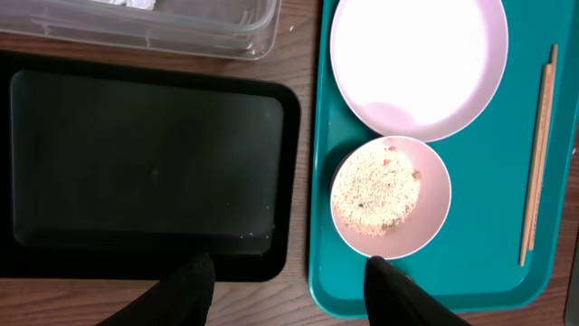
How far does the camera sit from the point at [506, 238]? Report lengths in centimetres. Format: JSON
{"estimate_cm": 35.7}
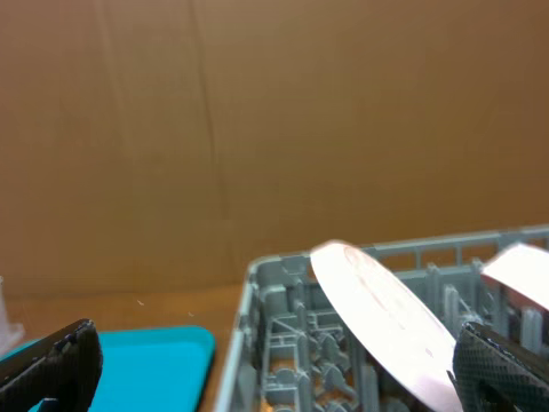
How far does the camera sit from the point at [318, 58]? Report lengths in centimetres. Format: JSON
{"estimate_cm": 55.2}
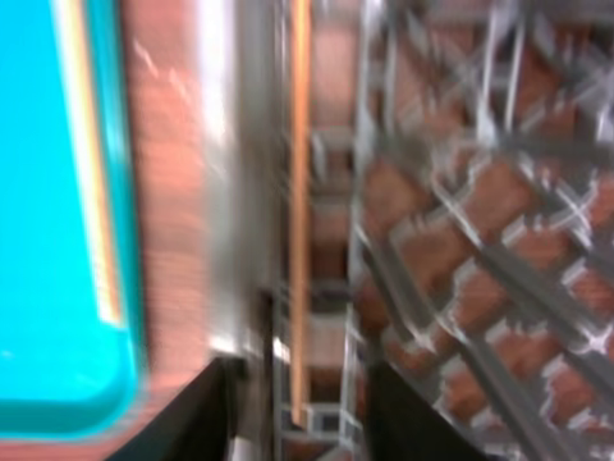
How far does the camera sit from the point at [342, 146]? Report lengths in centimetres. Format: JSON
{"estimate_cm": 18.9}
